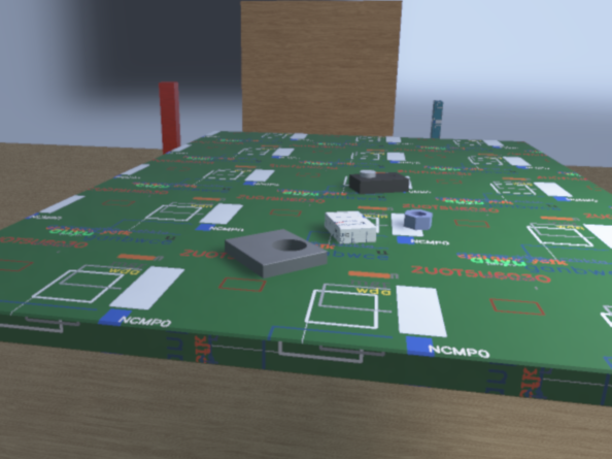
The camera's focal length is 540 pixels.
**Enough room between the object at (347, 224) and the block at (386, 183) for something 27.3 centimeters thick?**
no

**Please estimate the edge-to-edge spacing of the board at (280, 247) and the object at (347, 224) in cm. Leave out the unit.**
4.9

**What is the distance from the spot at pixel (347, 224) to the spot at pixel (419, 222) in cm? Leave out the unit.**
10.3

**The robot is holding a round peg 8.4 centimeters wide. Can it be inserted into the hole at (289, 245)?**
no

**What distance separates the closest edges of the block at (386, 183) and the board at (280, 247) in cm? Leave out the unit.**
25.1

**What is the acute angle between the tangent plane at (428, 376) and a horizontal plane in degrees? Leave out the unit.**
90

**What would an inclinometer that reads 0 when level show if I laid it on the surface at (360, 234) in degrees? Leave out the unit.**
90

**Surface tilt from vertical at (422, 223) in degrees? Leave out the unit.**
1

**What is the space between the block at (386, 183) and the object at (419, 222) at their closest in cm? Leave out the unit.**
15.2

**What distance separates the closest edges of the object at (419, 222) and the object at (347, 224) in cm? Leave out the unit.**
5.6

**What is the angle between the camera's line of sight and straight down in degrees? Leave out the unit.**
72

